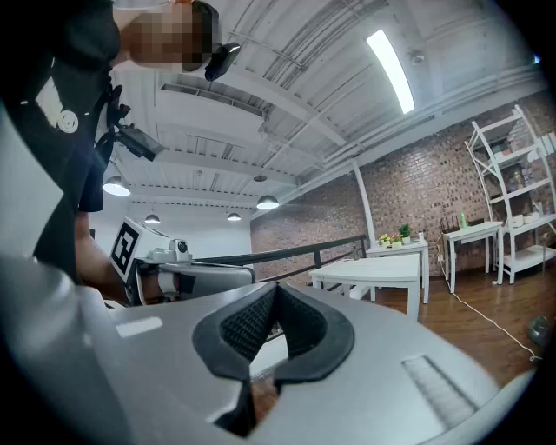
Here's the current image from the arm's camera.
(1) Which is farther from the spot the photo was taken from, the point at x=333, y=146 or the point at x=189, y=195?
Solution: point at x=189, y=195
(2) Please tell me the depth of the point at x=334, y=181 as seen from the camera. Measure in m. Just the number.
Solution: 3.01
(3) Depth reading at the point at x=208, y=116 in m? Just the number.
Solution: 1.28
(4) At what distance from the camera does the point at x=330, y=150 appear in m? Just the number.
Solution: 2.79
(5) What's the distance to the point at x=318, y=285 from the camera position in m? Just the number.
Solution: 1.05
